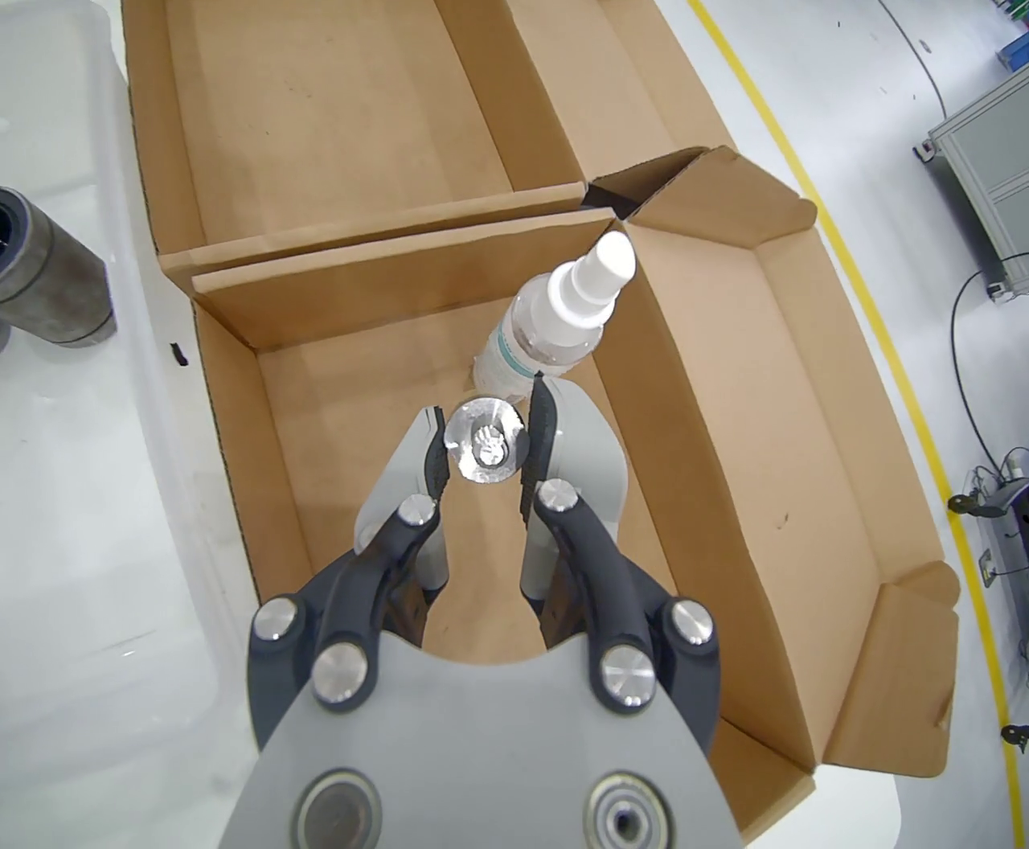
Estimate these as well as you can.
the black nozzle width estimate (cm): Not in this picture
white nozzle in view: 1
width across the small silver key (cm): Not in the image
